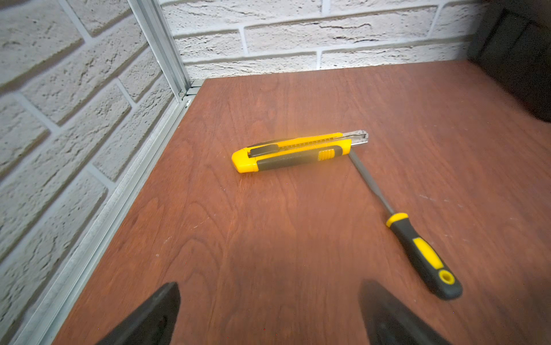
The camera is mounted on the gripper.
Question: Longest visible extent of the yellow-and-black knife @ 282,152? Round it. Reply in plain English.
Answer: 0.16 m, roughly.

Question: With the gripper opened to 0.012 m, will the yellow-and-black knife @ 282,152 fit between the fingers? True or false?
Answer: false

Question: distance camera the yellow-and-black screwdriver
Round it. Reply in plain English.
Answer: About 0.13 m from the camera.

